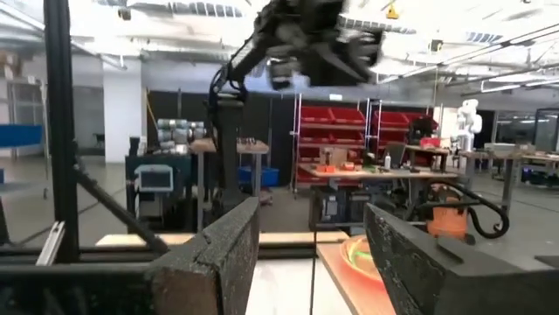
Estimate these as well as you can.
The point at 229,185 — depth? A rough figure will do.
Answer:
70 centimetres
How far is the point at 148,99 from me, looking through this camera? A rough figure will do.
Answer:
415 centimetres
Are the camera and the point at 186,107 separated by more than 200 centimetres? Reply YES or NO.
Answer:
YES
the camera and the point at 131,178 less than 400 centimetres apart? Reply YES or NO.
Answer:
YES
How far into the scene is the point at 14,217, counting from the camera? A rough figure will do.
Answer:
308 centimetres
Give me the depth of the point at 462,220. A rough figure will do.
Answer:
280 centimetres
